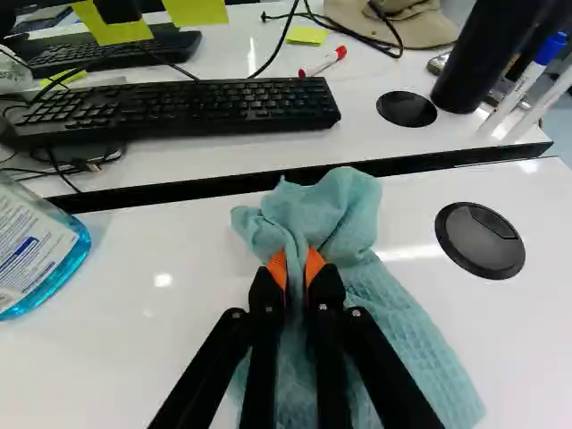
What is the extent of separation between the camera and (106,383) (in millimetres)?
161

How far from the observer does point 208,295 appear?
19.6 centimetres

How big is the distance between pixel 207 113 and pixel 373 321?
0.294 m

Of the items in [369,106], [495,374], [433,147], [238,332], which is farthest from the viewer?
[369,106]

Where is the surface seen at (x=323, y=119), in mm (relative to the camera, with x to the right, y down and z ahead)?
(38, -138, 285)

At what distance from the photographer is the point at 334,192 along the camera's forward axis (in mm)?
190

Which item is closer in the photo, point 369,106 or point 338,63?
point 369,106

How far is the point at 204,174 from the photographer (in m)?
0.265

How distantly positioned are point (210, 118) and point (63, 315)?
0.256 metres

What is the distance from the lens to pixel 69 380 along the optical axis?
0.161m

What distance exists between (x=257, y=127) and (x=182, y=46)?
292 millimetres

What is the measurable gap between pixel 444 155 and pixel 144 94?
42.7 centimetres

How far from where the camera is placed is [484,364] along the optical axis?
0.168 metres

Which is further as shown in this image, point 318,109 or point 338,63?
point 338,63

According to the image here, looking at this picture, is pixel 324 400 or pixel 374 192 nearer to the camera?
pixel 324 400

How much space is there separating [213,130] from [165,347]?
0.253m

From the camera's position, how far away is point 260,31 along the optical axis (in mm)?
472

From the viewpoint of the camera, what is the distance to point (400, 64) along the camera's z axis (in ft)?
1.293

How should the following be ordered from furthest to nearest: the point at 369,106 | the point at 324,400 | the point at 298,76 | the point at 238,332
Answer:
the point at 298,76, the point at 369,106, the point at 238,332, the point at 324,400

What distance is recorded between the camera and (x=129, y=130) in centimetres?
27.0

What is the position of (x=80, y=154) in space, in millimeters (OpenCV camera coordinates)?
(-270, -86, 263)

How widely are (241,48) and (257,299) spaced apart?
0.510 metres

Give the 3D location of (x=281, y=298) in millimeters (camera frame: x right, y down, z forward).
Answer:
(-8, 48, 132)
